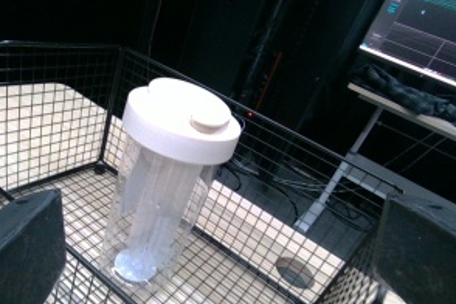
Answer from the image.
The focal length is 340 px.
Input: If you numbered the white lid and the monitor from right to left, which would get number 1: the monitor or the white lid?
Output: The monitor.
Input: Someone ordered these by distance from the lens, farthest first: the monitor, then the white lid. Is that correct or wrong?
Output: Correct.
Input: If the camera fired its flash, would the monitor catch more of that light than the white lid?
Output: No.
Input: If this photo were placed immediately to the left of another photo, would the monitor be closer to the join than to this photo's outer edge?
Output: Yes.
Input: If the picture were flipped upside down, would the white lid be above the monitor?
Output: Yes.
